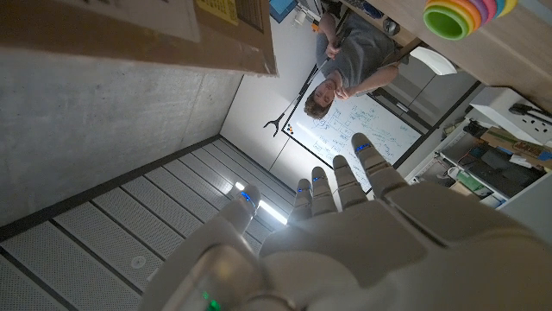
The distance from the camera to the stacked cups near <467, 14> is 19 cm.
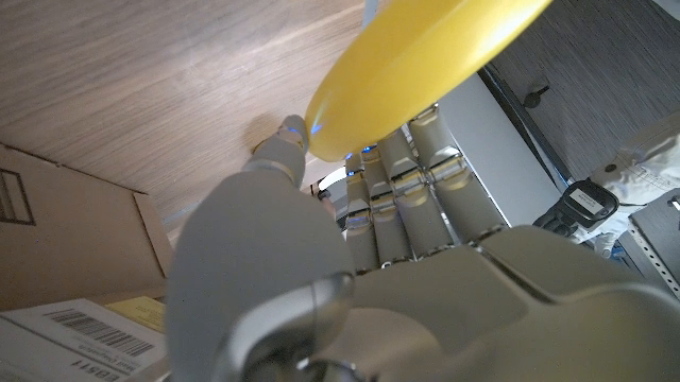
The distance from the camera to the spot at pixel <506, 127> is 167 cm.
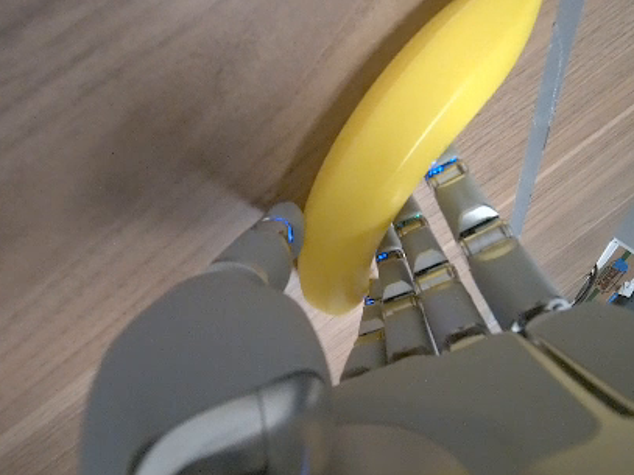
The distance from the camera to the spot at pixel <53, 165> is 11 cm.
